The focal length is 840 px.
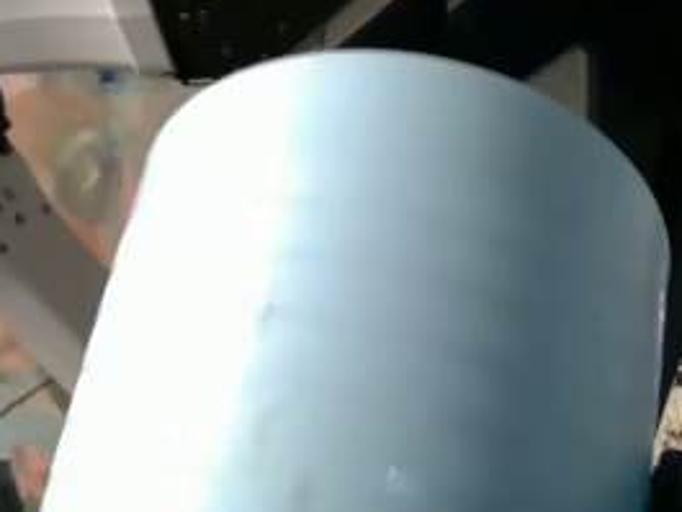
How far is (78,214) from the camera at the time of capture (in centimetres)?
107.5

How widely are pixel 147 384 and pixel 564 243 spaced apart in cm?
4.6

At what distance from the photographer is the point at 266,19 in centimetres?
24.0

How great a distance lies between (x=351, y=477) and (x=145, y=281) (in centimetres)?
3.4

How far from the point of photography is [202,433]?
0.263 ft

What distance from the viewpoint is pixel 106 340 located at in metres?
0.096

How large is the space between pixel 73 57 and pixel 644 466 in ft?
0.831

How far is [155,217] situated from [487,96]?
4.1cm

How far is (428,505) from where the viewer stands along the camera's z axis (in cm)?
7.6

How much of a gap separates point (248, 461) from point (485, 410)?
2.2 cm

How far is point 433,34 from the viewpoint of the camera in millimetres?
164

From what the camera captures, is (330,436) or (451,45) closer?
(330,436)

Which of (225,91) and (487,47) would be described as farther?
(487,47)

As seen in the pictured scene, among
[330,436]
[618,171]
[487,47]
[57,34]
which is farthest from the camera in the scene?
[57,34]

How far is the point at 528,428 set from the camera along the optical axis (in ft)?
0.263

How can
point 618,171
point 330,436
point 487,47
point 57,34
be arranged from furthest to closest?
point 57,34 > point 487,47 > point 618,171 > point 330,436

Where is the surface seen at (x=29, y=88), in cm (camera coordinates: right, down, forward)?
(-38.0, -20.4, 100.0)

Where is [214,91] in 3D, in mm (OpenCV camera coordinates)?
(-16, -20, 102)

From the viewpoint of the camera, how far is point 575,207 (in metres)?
0.092

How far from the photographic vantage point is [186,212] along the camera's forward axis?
9.5cm

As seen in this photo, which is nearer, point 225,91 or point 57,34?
point 225,91

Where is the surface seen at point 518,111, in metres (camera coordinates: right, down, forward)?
(0.020, -0.016, 0.093)
